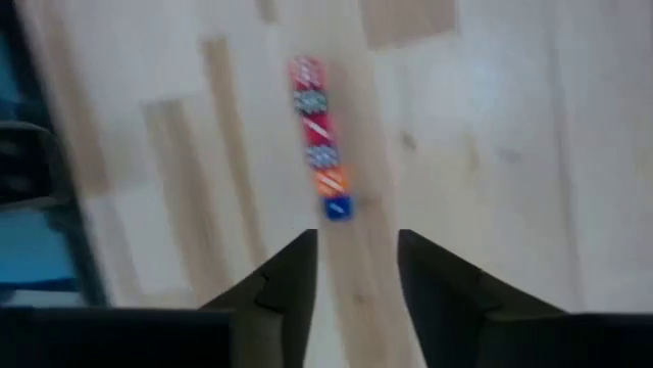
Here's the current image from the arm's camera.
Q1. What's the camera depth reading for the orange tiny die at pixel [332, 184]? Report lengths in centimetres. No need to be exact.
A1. about 17 cm

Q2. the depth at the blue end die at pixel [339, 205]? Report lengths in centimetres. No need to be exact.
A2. about 17 cm

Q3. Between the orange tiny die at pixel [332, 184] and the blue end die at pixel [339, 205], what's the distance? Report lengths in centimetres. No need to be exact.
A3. about 1 cm

